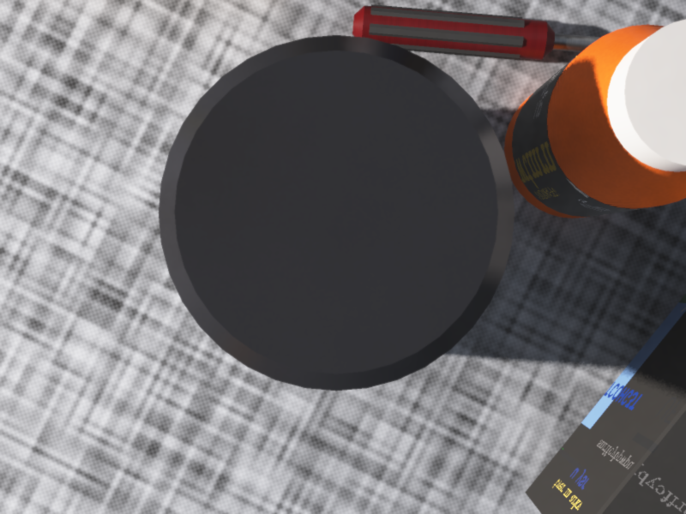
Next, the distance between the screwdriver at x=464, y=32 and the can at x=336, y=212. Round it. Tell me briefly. 5 inches or so.
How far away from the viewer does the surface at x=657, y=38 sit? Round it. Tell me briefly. Depth: 8 inches.
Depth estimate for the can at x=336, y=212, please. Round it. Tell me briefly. 8 inches.
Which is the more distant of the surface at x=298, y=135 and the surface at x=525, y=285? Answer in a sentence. I think the surface at x=525, y=285.
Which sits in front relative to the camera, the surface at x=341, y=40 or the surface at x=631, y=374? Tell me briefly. the surface at x=341, y=40
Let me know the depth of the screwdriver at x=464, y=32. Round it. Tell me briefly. Maybe 12 inches.
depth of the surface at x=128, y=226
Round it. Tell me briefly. 12 inches or so.
